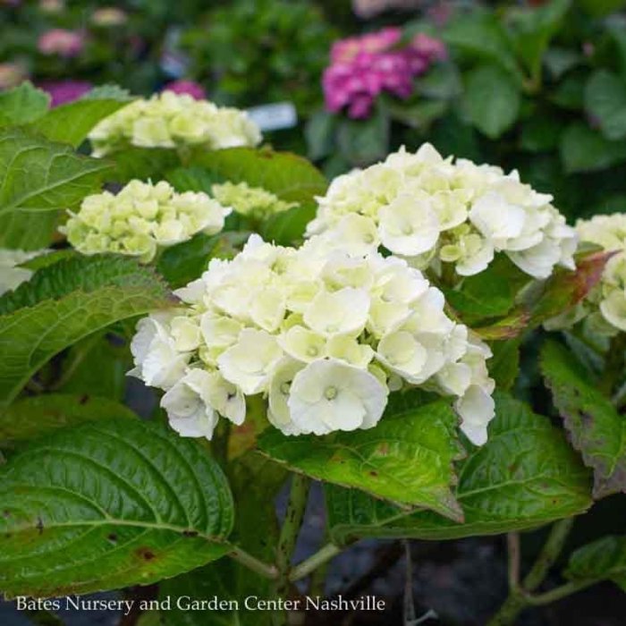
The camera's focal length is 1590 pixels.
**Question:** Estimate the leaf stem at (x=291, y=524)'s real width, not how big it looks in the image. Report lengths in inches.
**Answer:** 0.3 inches.

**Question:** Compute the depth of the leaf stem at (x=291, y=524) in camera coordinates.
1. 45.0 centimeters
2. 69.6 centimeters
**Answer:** 2. 69.6 centimeters

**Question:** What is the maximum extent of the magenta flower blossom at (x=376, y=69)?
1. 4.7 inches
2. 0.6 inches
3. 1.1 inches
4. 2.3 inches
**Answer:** 1. 4.7 inches

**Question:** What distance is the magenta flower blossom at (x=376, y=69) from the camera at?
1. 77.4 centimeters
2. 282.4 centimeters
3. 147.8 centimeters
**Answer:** 3. 147.8 centimeters

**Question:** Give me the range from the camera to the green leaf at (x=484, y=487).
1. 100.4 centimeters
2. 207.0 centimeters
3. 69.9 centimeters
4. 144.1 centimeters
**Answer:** 3. 69.9 centimeters

